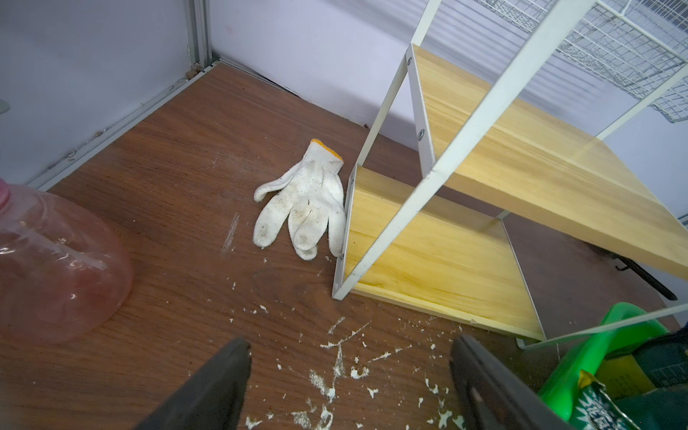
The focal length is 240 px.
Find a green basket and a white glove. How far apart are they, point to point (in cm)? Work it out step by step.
Green basket: pixel (557, 393), depth ~ 21.8 cm
White glove: pixel (309, 199), depth ~ 33.6 cm
Difference in the image plane ~ 29.7 cm
Depth difference = 33.6 - 21.8 = 11.8 cm
Total distance = sqrt(difference in the image plane**2 + depth difference**2) = sqrt(29.7**2 + 11.8**2) = 32.0 cm
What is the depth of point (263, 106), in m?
0.45
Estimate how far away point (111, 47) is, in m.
0.33
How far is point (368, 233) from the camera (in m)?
0.32
